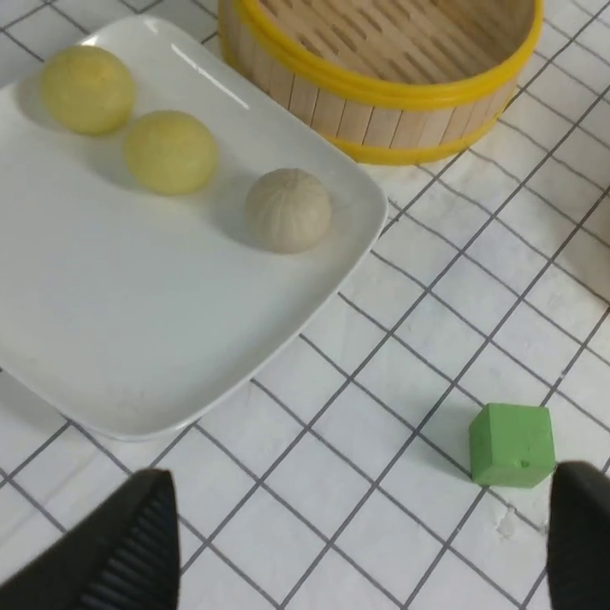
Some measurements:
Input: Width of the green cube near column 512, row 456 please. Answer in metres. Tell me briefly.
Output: To grasp the green cube near column 512, row 456, the gripper must open about 0.044 metres.
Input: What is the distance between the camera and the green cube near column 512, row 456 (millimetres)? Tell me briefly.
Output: The green cube near column 512, row 456 lies at roughly 392 millimetres from the camera.
